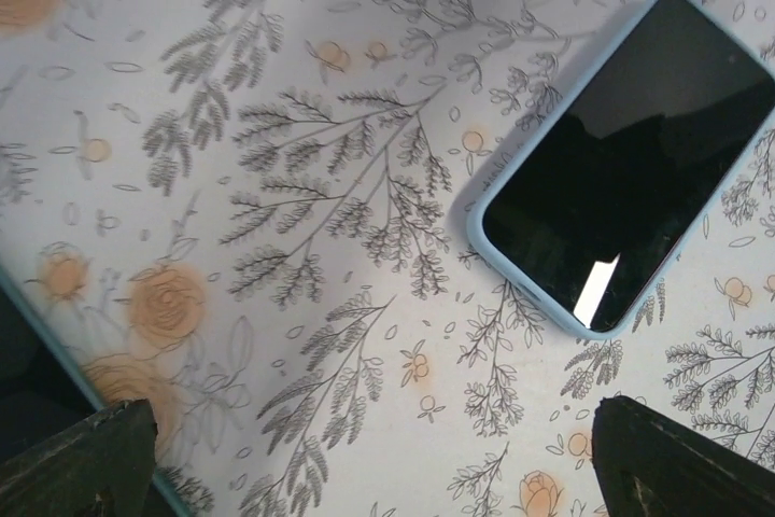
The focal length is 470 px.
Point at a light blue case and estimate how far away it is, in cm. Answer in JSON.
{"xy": [496, 259], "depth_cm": 17.9}
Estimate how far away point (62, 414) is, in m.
0.155
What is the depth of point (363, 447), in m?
0.176
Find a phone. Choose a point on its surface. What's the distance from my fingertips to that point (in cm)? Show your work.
Where the fingertips would meet: at (372, 426), depth ≈ 9.5 cm
Phone: at (585, 214), depth ≈ 18.6 cm
Forward = object depth - fingertip depth = 18.6 - 9.5 = 9.1 cm
Right of the fingertips ≈ 8.7 cm
Down from the fingertips ≈ -5.1 cm
Total distance = √(forward² + right² + down²) = √(9.1² + 8.7² + (-5.1)²) = 13.6 cm
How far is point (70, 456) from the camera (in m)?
0.070
